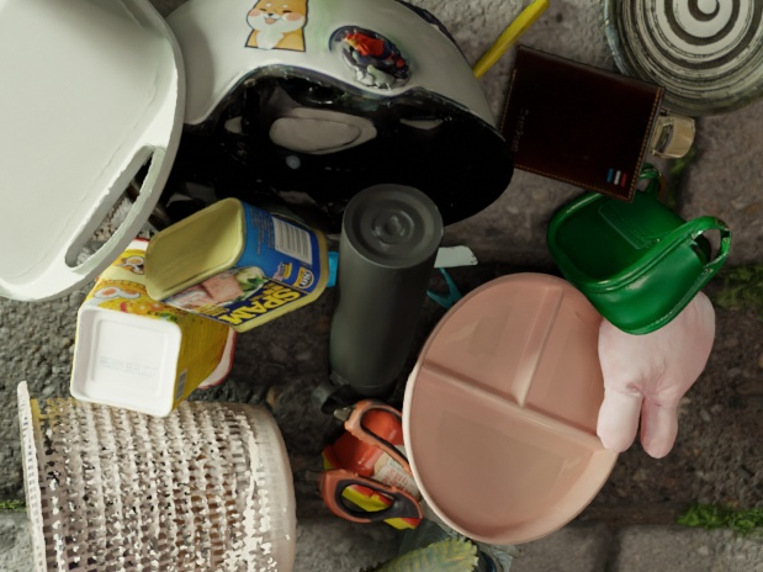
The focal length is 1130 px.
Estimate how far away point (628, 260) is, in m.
0.875
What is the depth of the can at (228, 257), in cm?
78.9
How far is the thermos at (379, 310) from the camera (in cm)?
84.6
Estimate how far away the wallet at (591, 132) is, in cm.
89.7
